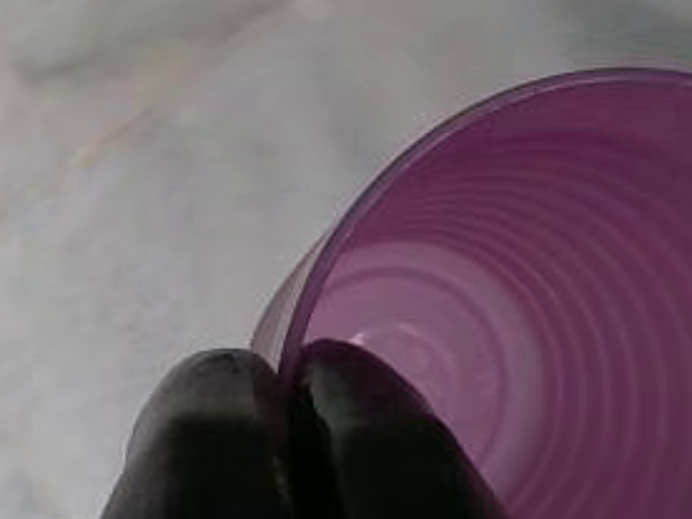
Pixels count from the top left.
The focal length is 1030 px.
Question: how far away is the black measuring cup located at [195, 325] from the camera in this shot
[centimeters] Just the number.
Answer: no black measuring cup in this image

Question: How far is the spot at pixel [161, 166] to the spot at pixel [643, 437], in centimeters? Just the number.
Answer: 57.2

Question: What distance is the spot at pixel [585, 221] from the camera at, in centimeters? Just the number.
Answer: 15.1

Question: More than 6.9 centimetres between the camera and the purple cup located at [658, 440]? Write 1 for yes and 0 for no.
Answer: 1

